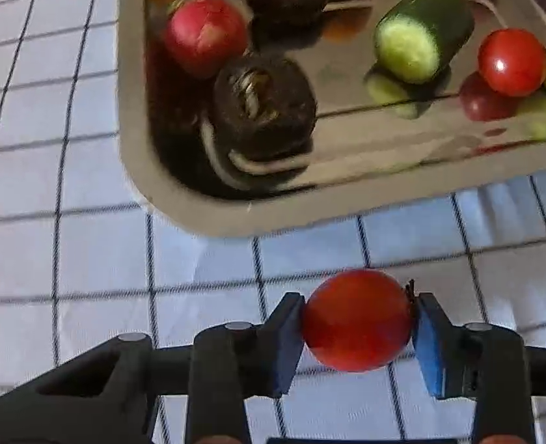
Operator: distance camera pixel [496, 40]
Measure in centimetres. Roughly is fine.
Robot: 19
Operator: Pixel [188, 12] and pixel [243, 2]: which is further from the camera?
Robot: pixel [243, 2]
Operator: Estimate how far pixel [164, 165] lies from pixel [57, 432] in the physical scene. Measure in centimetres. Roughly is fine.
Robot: 11
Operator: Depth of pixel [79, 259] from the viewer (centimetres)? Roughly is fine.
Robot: 18
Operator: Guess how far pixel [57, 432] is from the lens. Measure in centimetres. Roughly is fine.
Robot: 6
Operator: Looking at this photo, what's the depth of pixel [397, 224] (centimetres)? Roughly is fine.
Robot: 19
